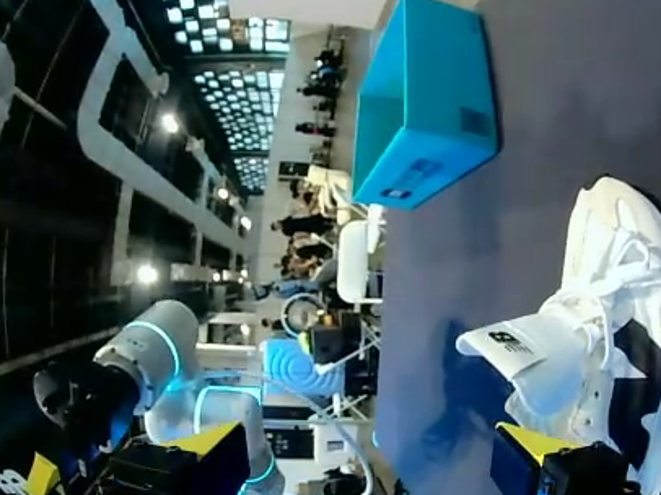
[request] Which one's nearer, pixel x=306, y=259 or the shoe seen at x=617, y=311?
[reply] shoe seen at x=617, y=311
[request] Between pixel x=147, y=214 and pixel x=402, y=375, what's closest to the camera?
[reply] pixel x=402, y=375
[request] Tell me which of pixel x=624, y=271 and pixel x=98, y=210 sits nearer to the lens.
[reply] pixel x=624, y=271
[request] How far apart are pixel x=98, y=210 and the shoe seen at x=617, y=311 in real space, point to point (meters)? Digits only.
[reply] 6.79
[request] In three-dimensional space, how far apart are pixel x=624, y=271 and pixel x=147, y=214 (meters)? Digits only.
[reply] 7.79
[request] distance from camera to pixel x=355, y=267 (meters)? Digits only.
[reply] 1.72
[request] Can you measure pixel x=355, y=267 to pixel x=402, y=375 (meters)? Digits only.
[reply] 1.00
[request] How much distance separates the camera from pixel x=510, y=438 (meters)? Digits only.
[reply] 0.08
